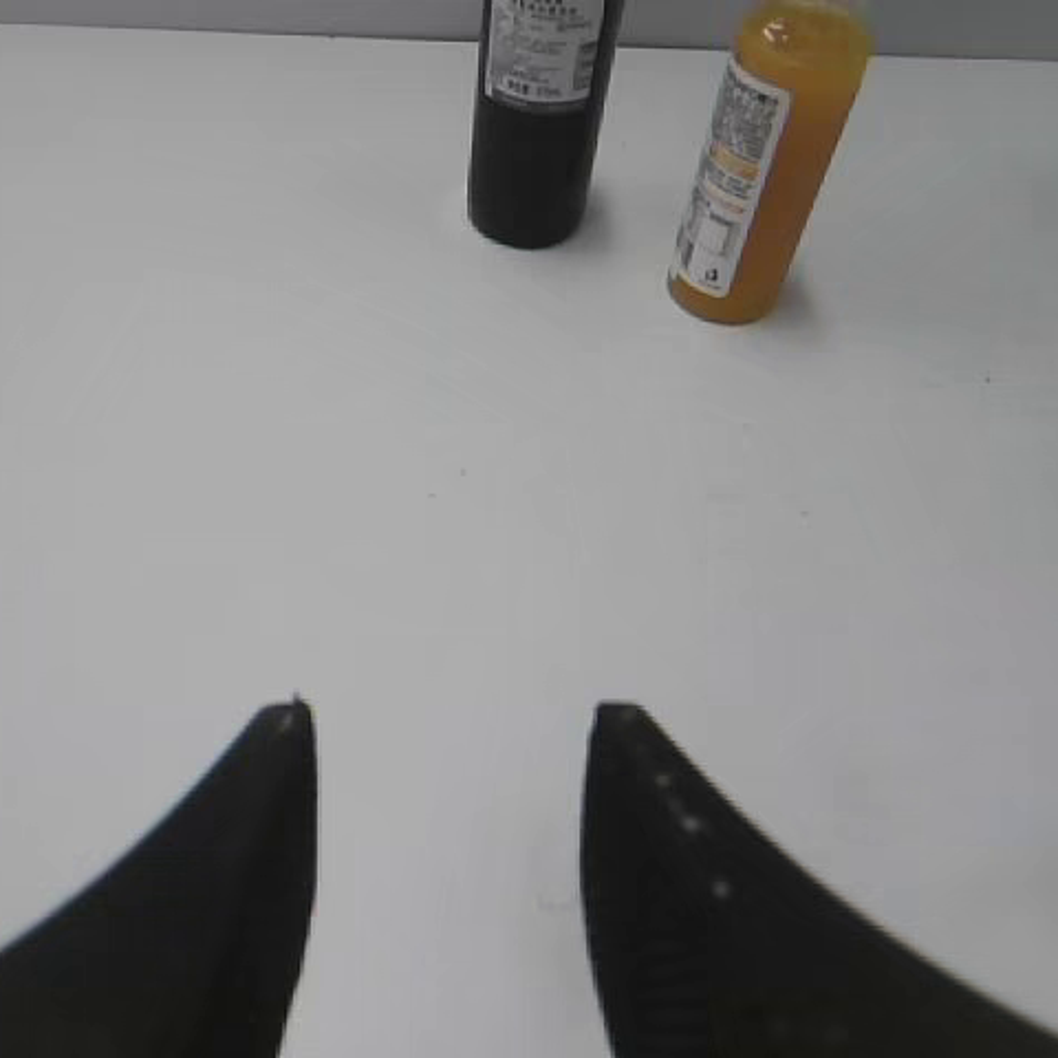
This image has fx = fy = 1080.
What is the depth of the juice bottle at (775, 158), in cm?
45.5
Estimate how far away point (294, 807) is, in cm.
10.3
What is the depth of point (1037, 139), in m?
0.640
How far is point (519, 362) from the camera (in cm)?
49.5
